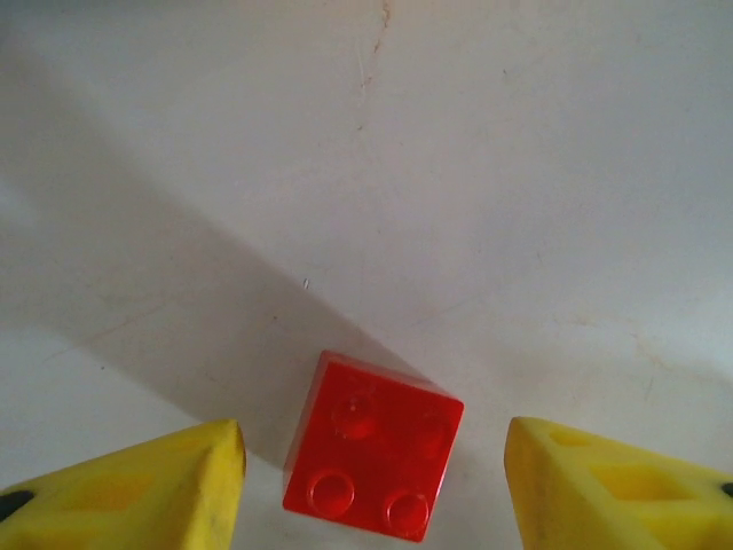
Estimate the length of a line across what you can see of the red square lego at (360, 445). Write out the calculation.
True span ~ 3.1 cm
Edge pixels: (299, 427), (443, 470)
Apparent span = sqrt((443 - 299)**2 + (470 - 427)**2) = 150 px
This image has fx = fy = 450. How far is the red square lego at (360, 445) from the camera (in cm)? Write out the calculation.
Depth = focal length * true span / apparent span = 450 * 3.1 / 150 = 9.3 cm
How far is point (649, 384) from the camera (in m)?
0.126
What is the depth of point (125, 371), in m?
0.104
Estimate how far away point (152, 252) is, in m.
0.105
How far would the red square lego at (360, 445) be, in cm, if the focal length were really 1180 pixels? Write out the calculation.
Depth = focal length * true span / apparent span = 1180 * 3.1 / 150 = 24.4 cm
